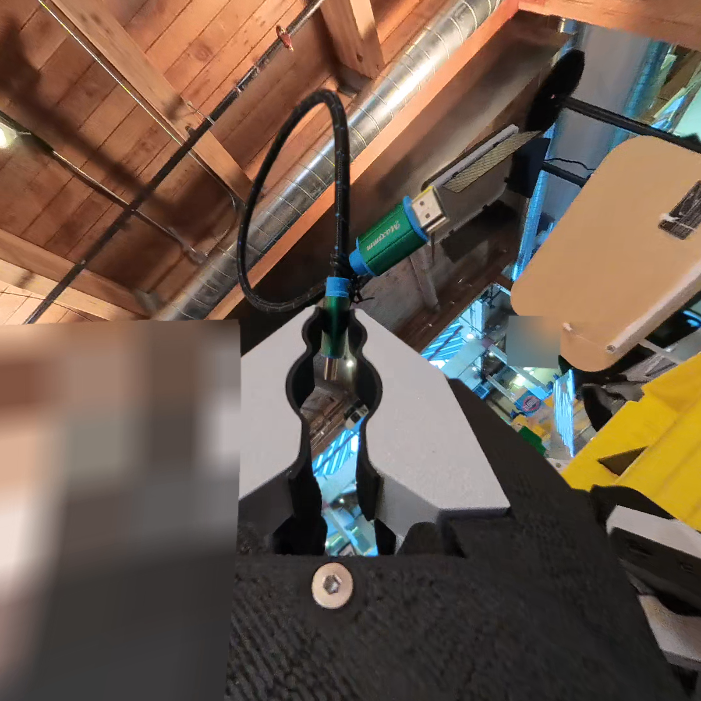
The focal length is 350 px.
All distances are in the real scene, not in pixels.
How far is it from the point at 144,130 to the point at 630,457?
2.736m

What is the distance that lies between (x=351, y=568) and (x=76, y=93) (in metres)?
2.666

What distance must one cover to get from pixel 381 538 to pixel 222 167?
2402mm

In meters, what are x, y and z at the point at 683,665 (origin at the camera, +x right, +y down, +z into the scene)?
(0.145, 0.137, 0.165)

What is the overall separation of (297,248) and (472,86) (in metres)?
1.801

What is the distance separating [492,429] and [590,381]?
94.6cm

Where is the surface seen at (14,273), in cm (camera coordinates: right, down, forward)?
(-183.4, -42.5, 182.7)

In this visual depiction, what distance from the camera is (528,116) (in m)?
1.960

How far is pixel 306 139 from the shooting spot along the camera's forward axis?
2746 millimetres

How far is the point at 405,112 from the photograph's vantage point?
261.2 cm

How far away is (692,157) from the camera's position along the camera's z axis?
0.501 metres

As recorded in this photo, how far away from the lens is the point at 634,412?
530 millimetres

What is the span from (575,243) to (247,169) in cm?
263.3

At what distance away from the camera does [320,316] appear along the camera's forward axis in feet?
0.425

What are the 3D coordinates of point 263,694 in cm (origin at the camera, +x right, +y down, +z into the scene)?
(-1.0, 4.0, 4.2)

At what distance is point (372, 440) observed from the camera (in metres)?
0.078

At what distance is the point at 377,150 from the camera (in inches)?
105.09

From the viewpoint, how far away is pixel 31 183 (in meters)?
1.909
